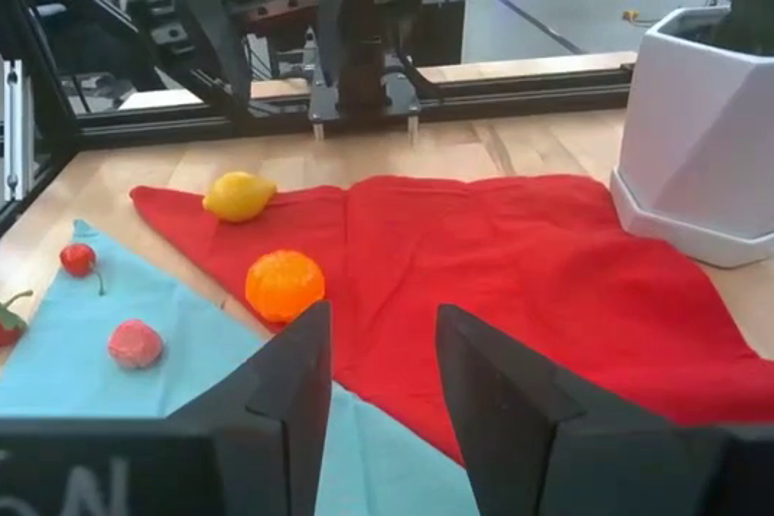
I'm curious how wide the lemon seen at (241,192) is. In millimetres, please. 45
